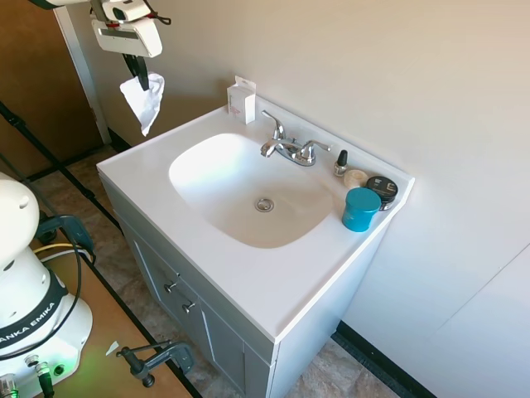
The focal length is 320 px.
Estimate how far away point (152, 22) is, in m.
0.725
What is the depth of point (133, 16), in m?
0.690
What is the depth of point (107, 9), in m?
0.696
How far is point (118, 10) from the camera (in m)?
0.688
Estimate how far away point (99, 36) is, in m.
0.803
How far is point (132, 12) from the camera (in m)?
0.687
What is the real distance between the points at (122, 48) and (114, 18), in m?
0.085
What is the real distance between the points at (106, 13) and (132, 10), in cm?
6.5
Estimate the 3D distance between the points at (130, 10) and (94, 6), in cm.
8.8
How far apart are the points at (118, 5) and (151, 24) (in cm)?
7.2
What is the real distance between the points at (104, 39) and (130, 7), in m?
0.153
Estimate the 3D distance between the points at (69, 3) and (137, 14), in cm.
12.4
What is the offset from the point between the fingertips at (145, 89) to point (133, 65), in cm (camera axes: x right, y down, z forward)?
-1.0, -4.0, -5.3
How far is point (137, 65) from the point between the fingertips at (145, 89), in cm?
7.0
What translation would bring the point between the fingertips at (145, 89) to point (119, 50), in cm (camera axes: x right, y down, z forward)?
-3.8, -7.0, -6.9
